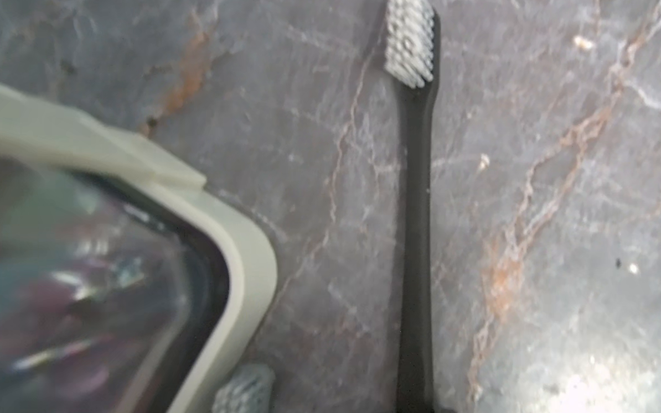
For the log: distance between the surface at (139, 78) and the surface at (261, 386), in centimeters?

Around 8.4 cm.

For the log: distance between the surface at (101, 67) and the surface at (357, 212), in centimeters?

Around 7.8 cm.

For the log: distance between the surface at (236, 111) and the surface at (127, 4), in centimeters?

Around 4.0 cm.

Please report the distance between the lens and the surface at (127, 4). Answer in centimeters.

Around 11.8 cm.

Relative to the camera, is the surface at (101, 67) farther off than the surface at (261, 386)? True or false?

True.

Distance of the surface at (236, 111) from camera < 20 cm? True or false?

True.

